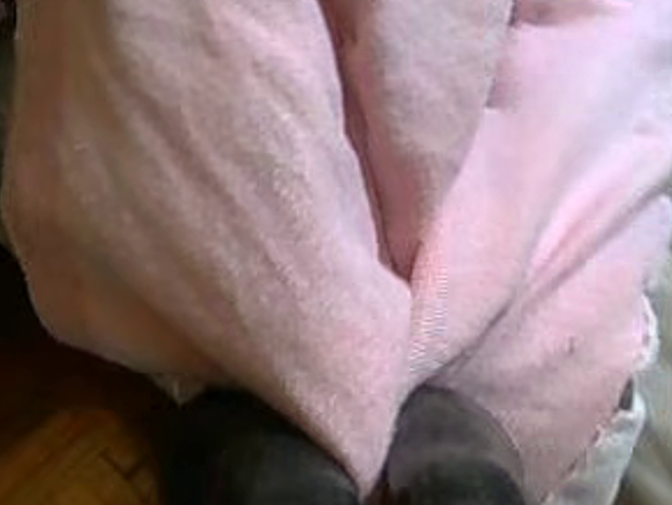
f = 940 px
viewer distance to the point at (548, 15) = 5 inches
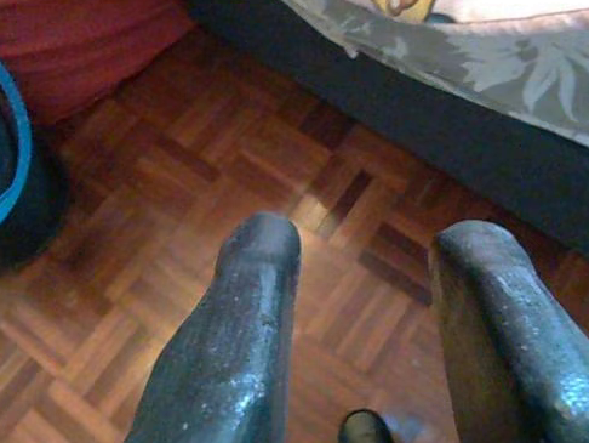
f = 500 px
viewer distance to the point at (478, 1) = 14 inches
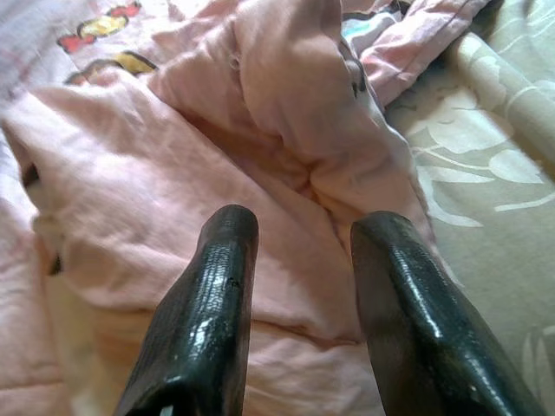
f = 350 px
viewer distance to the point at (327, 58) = 5 inches
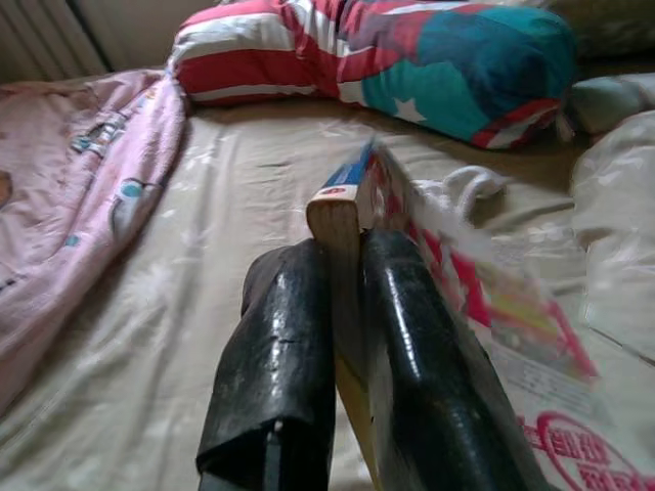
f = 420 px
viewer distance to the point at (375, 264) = 3 inches
